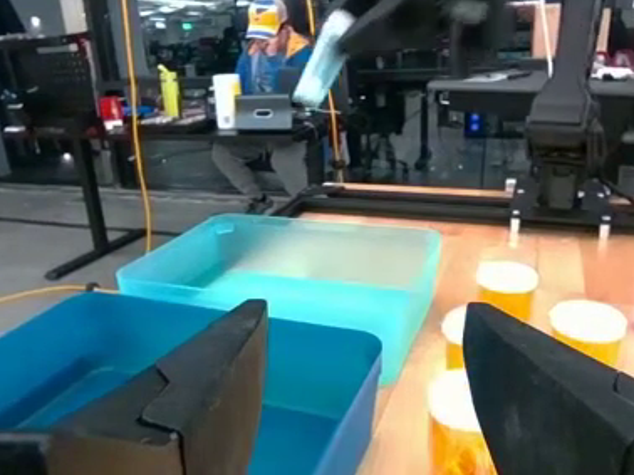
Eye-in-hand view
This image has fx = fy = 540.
Operator: Along the gripper's pointing direction, how far is the fingertip plane from the blue bin located at (x=77, y=349) in millimeters?
Robot: Around 282 mm to go.
Operator: gripper cam: up or down to line up with the blue bin located at (x=77, y=349)?
Robot: The gripper should go down.
Operator: What lateral correction lines the TCP up with the blue bin located at (x=77, y=349) in millimeters?
Robot: Just about 207 mm to the left.
